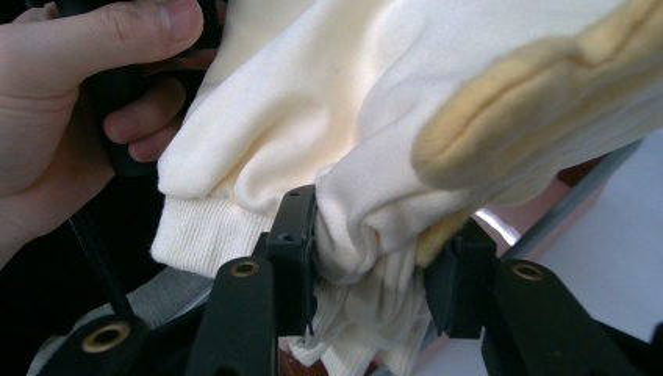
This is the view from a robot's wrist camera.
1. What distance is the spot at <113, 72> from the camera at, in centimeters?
14.6 cm.
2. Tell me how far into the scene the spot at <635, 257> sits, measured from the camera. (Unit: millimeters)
227 mm.
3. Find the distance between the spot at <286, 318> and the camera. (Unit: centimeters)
7.5 cm.
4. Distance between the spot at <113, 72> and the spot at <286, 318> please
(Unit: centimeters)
13.6 cm.
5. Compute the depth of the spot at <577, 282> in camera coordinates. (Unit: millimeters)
232 mm.
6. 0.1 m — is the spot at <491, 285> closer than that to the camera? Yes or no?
Yes.
